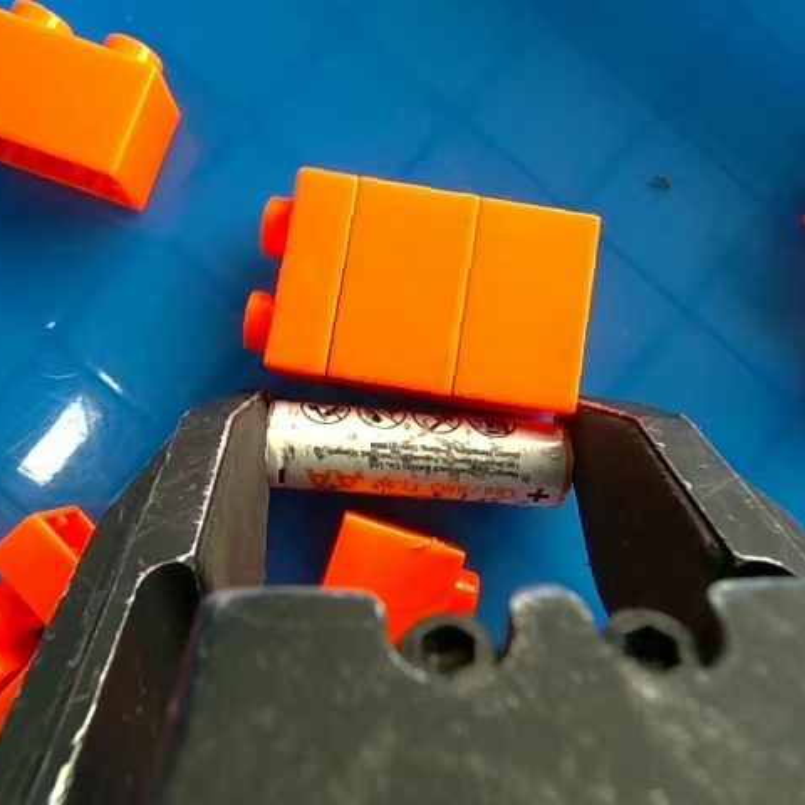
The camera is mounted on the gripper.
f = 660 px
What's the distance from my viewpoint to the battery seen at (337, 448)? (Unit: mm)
97 mm.

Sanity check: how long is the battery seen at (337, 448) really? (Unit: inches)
2 in.

